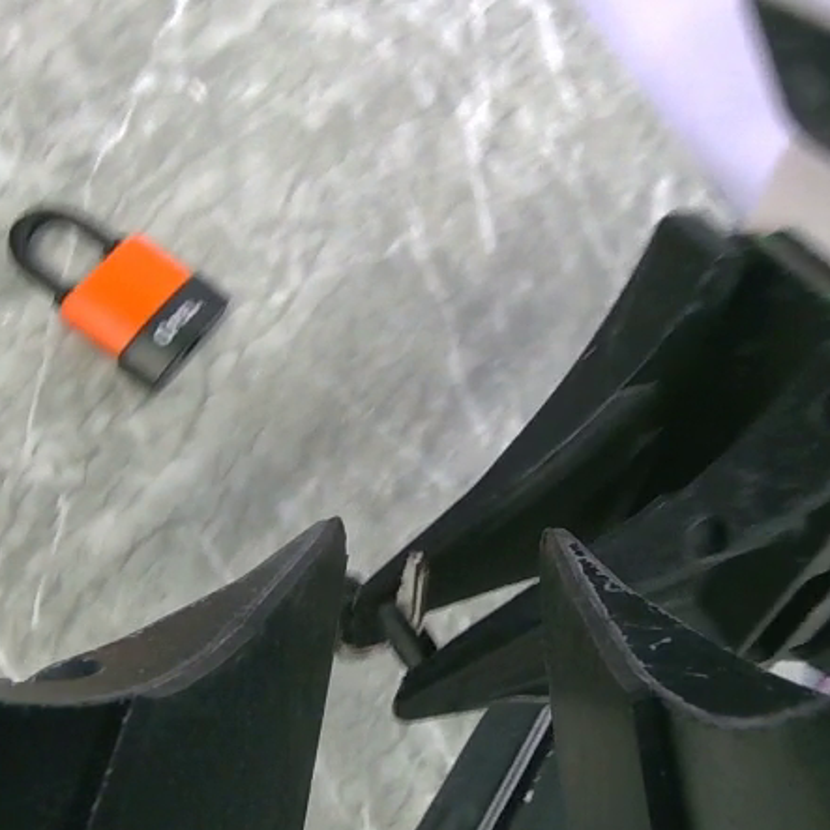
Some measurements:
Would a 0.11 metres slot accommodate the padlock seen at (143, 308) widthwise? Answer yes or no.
Yes
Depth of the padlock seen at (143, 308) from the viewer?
0.264 metres
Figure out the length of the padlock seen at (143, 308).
0.076 metres
